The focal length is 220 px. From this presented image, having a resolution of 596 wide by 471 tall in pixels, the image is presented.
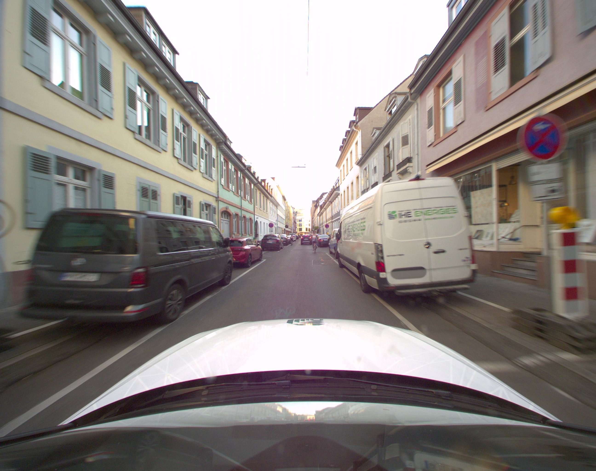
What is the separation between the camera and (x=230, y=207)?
1845 centimetres

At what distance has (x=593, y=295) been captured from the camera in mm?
4232

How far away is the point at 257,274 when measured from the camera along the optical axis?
8.85 m

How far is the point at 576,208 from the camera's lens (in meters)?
5.40

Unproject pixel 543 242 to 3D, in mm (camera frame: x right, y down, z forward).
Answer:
(5743, 198, 5310)

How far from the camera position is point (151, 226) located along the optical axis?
143 inches

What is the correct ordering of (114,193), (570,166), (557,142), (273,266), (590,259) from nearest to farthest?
(557,142), (590,259), (570,166), (114,193), (273,266)

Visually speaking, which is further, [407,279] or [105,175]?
[105,175]

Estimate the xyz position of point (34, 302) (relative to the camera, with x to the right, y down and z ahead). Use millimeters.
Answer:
(-3908, 993, 3259)

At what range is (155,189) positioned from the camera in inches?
355

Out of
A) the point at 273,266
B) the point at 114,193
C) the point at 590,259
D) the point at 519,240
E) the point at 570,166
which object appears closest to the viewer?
the point at 590,259

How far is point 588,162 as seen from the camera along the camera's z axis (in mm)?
4923

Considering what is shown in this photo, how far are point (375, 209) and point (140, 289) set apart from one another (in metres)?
4.29

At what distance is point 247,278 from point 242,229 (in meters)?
14.1

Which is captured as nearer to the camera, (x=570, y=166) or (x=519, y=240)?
(x=570, y=166)

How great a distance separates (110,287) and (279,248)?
1832 centimetres

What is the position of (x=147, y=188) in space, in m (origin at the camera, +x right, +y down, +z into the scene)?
(-5.96, -1.75, 8.61)

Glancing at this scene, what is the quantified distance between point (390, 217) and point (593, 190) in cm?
466

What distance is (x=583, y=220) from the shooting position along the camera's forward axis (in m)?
4.94

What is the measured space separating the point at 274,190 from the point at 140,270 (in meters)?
47.3

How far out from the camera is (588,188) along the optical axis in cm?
498

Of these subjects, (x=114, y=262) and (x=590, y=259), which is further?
(x=590, y=259)

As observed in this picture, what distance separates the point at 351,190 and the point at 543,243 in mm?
21365
